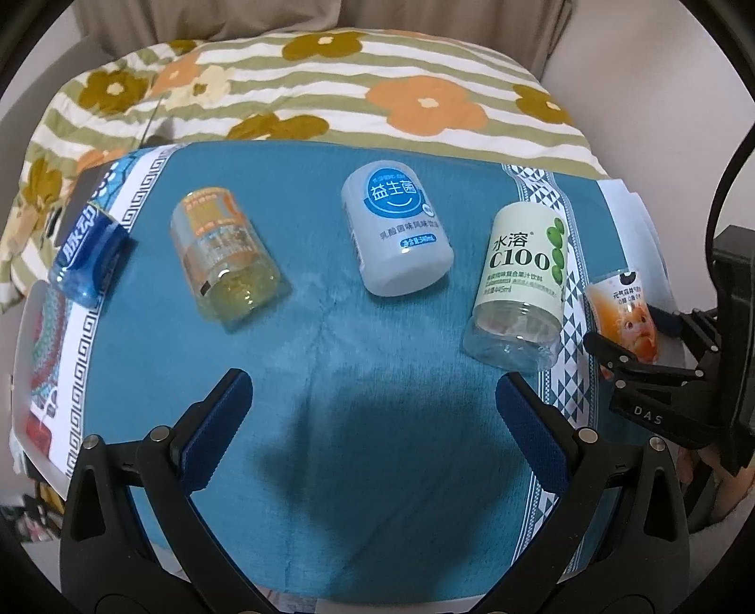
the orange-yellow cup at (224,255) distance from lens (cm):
15.1
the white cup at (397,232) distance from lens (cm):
16.0
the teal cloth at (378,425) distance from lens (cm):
17.5
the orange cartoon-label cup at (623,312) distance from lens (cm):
16.3
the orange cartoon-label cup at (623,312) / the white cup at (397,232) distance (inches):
7.3
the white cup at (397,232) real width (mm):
53
